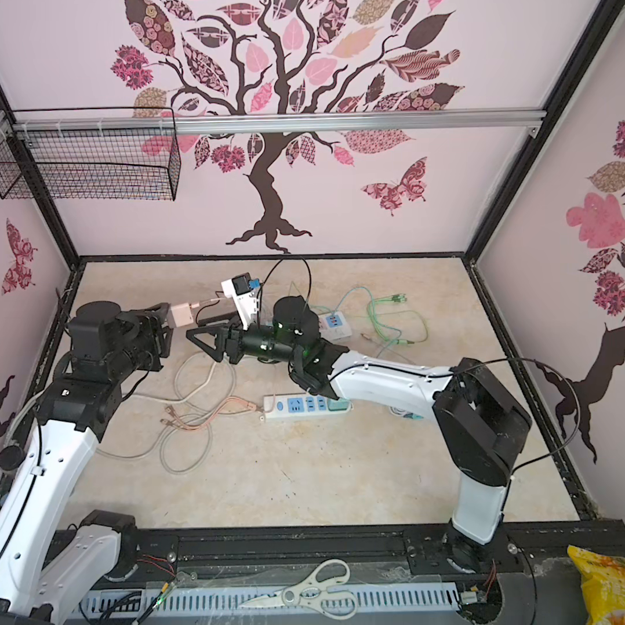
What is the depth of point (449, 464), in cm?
85.7
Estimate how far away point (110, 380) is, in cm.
55.3
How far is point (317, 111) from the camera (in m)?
0.952
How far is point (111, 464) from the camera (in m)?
0.867
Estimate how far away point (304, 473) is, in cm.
85.6
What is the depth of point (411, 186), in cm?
113.3
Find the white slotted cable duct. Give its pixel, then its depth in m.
(193, 604), 0.712 m
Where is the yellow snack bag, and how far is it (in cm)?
(615, 590), 67.9 cm
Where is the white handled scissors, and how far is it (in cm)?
(321, 588), 71.9 cm
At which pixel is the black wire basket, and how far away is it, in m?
(126, 153), 0.968 m
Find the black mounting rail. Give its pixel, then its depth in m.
(403, 555), 0.760 m
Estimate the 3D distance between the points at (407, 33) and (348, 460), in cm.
86.5
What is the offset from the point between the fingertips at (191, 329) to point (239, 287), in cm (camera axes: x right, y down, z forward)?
8.9, -7.4, -5.0
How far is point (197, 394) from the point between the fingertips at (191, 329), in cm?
25.6
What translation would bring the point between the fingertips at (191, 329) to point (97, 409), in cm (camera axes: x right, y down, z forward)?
-7.7, 7.8, -24.9
